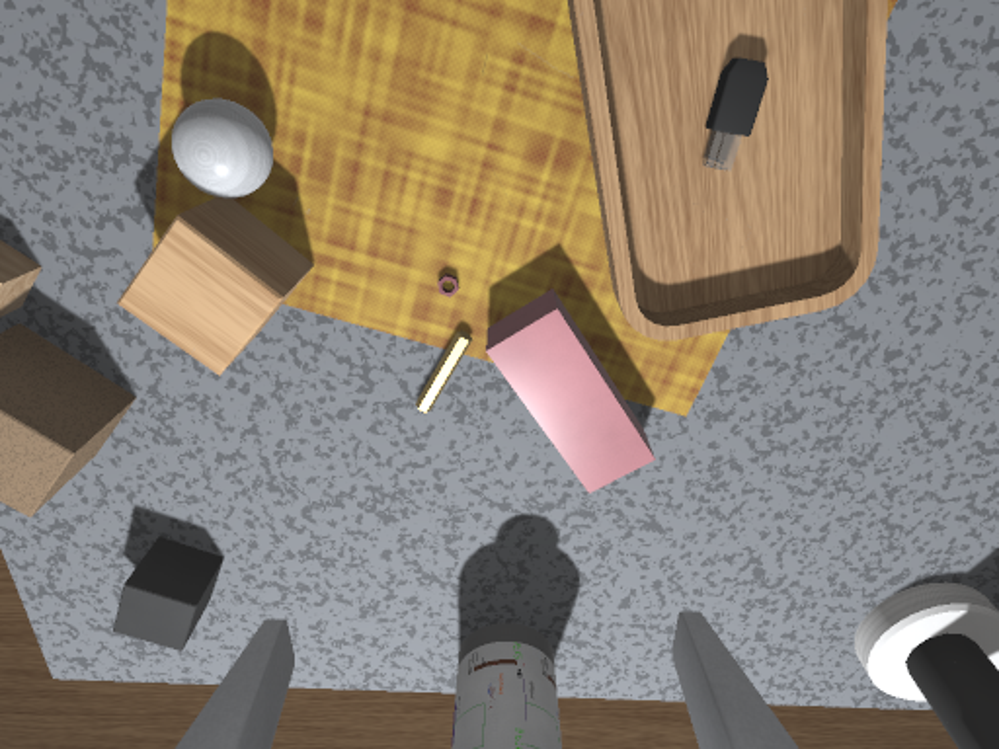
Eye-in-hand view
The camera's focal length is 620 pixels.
Give the up/down error between the gripper's forward axis and the plug at pixel x=734, y=110, measured in the wrist camera view. In m, please. Use signs: + is down.
Answer: -0.086
In the gripper frame, what's the up/down move from the current aim to the nut at pixel x=447, y=291? In m, please. Count down as positive.
Answer: -0.001
How far is the ball at pixel x=223, y=149 from the fingertips, broken down into sideways, up-down and forward-back? In m, please. Use signs: + is right and down and forward.
Answer: (-0.102, -0.073, +0.175)
Are my finger tips less than 0.49 metres off from the driver bit at pixel x=443, y=371?
Answer: yes
